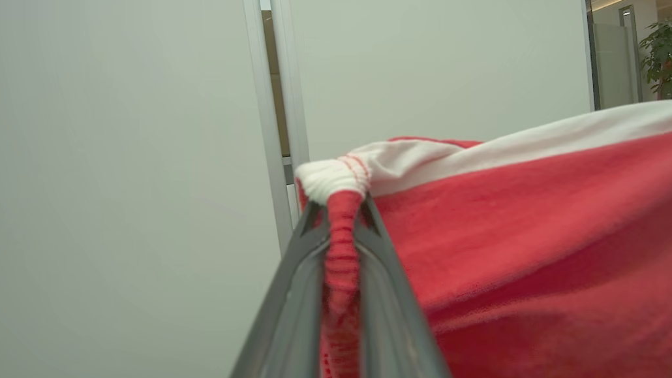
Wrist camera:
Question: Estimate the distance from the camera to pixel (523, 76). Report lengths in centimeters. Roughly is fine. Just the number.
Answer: 83

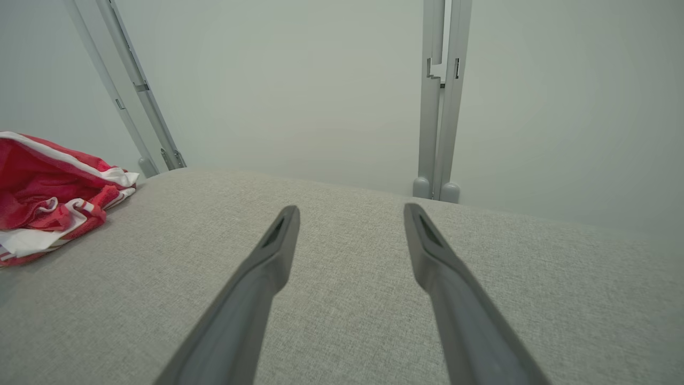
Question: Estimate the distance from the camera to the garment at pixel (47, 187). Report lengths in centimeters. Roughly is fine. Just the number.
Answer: 35

